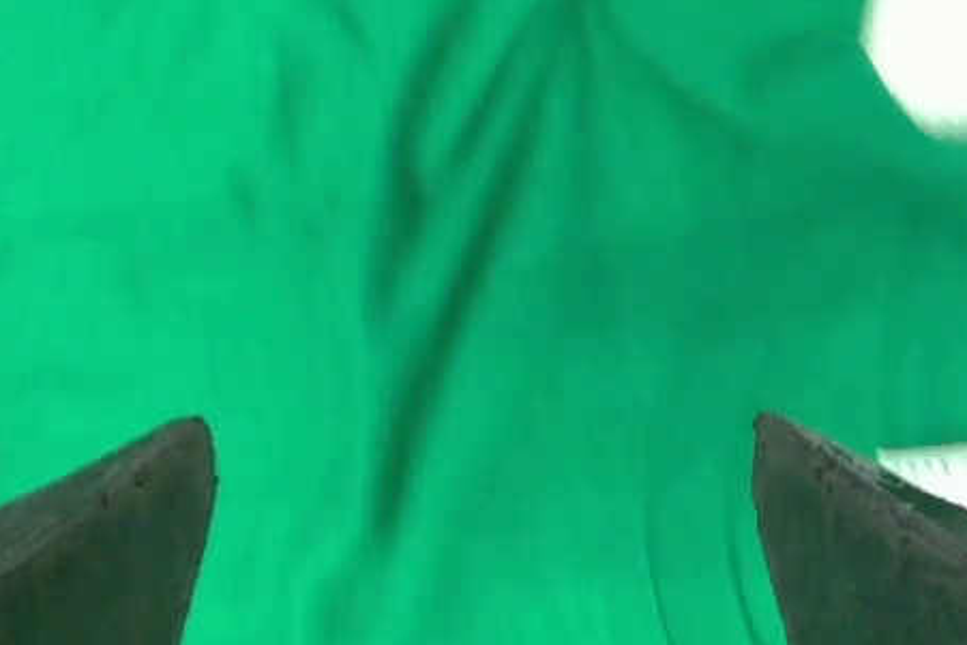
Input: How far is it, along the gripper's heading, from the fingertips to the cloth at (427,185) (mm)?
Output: 90 millimeters
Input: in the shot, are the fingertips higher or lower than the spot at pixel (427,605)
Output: higher
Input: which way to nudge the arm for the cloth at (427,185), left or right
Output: left
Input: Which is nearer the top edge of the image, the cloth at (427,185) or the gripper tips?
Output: the cloth at (427,185)
